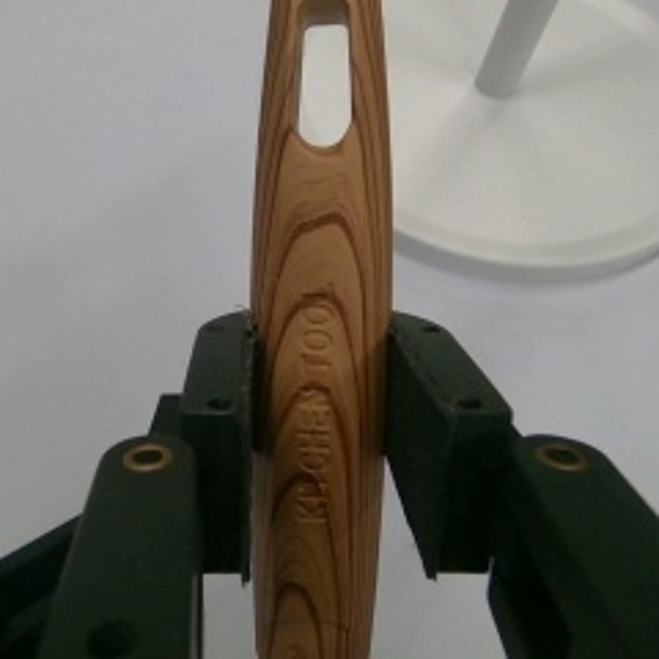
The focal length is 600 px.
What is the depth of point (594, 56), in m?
0.294
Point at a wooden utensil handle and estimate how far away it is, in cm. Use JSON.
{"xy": [322, 341], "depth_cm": 9.2}
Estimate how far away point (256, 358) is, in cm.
9.6
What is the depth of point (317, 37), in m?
0.296
